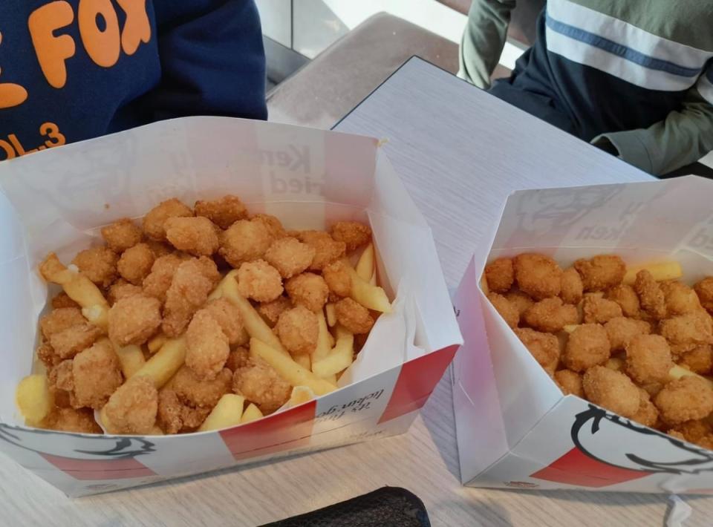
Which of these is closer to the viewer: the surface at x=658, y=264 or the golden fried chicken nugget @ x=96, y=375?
the golden fried chicken nugget @ x=96, y=375
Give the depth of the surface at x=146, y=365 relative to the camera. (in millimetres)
450 mm
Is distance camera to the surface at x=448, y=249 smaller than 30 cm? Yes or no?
no
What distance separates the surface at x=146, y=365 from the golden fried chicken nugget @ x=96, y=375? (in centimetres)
2.8 cm
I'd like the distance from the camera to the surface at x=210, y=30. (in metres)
0.602 m
